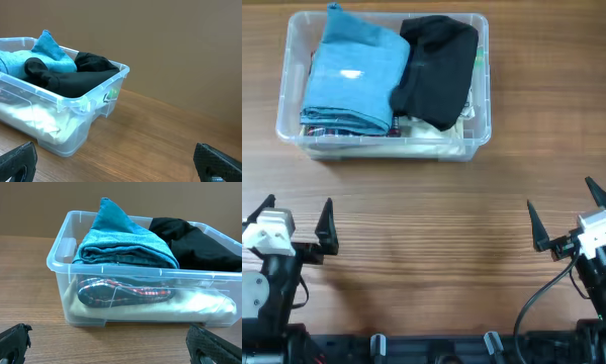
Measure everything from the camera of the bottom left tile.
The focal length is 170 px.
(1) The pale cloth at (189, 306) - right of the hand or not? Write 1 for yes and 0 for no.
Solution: 1
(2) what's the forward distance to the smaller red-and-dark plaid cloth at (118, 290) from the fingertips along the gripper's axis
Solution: 5.3 inches
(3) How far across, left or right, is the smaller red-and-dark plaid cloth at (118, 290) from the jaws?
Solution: 0.6 inches right
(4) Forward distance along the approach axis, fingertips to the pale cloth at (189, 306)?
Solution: 6.4 inches
